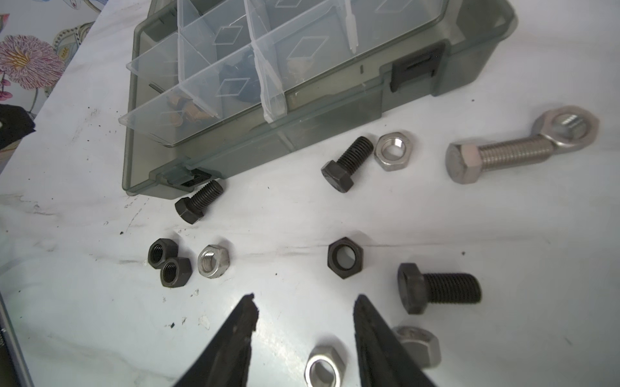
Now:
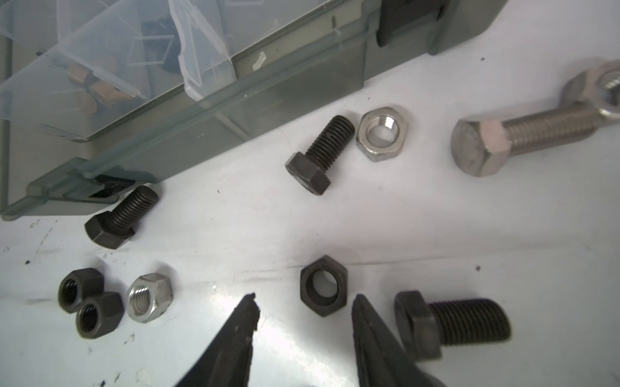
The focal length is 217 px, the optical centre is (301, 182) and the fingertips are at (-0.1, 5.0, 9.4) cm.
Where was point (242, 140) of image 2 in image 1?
[290, 151]
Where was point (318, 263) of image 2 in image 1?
[341, 240]
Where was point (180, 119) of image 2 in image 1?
[255, 134]
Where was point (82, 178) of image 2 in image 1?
[185, 169]
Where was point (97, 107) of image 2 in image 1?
[182, 122]
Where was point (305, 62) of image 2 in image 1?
[341, 101]
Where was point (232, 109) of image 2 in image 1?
[287, 129]
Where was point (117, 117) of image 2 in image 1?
[197, 130]
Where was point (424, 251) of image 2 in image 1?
[422, 237]
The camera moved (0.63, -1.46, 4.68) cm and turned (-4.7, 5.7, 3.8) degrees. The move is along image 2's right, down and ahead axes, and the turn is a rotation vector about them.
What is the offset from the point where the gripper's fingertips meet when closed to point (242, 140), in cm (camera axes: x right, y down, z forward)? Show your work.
In image 1: (290, 151)
Lens distortion: small
With the camera's turn undone = (290, 151) rotated by (4.7, -5.7, -3.8) degrees = (265, 134)
Disparity in x = 265 - 242 = 23 px
Pixels from centre = 265 - 301 = -36 px
Depth = (focal length * move right - pixels from centre * move ahead) / disparity = (217 * 0.63 - (-36) * 4.68) / 23 = (136.71 - (-168.48)) / 23 = 305.19 / 23 = 13.3 cm
Right of the camera ~ -3.6 cm
Down from the camera ~ -2.4 cm
From the fingertips = (right, down, depth) - fingertips = (-3.6, -2.4, 13.3) - (-0.1, 5.0, 9.4) = (-3.5, -7.4, 3.9) cm
Between the fingers? no
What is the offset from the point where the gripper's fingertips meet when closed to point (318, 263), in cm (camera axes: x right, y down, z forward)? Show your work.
In image 1: (341, 240)
Lens distortion: small
With the camera's turn undone = (341, 240) rotated by (4.7, -5.7, -3.8) degrees = (322, 219)
Disparity in y = 219 - 263 = -44 px
Pixels from centre = 219 - 182 = 37 px
Depth = (focal length * move down - pixels from centre * move ahead) / disparity = (217 * (-1.46) - 37 * 4.68) / (-44) = (-316.82 - 173.16) / (-44) = -489.98 / (-44) = 11.1 cm
Right of the camera ~ 0.8 cm
Down from the camera ~ 3.9 cm
From the fingertips = (right, down, depth) - fingertips = (0.8, 3.9, 11.1) - (-0.1, 5.0, 9.4) = (0.9, -1.1, 1.7) cm
Between the fingers? no
